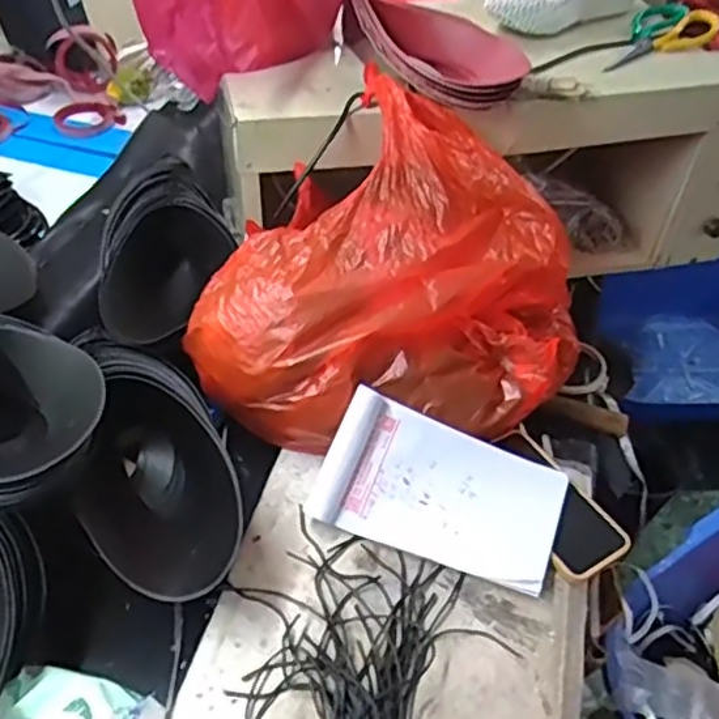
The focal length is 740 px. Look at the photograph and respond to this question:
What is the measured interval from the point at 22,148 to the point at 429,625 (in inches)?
36.27

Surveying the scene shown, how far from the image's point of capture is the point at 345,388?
2.303 ft

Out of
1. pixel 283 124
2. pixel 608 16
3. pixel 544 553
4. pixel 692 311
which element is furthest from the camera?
pixel 692 311

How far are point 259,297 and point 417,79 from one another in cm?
29.7

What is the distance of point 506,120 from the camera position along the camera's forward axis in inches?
32.11

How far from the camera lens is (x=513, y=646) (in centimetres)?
62.7

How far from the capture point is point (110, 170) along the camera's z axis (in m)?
1.049

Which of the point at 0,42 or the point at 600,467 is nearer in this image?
the point at 600,467

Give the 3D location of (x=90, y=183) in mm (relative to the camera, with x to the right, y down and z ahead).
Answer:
(-377, -247, 1034)

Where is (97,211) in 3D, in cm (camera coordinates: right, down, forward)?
(-34.0, -19.2, 95.6)

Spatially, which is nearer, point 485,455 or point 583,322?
point 485,455

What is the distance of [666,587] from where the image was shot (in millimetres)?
895

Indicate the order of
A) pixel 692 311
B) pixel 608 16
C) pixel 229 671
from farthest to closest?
pixel 692 311 → pixel 608 16 → pixel 229 671

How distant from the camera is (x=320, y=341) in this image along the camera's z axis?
27.61 inches

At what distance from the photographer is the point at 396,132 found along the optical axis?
2.456 feet

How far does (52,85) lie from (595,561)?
1.087 metres

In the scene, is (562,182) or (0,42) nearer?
(562,182)

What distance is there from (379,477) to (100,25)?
0.963 meters

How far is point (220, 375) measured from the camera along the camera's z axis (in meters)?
0.716

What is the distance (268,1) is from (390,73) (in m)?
0.164

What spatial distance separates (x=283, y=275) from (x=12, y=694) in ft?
1.325

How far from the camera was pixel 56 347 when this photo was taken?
0.633 m

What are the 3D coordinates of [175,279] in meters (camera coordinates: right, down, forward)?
(-0.232, -0.102, 0.931)
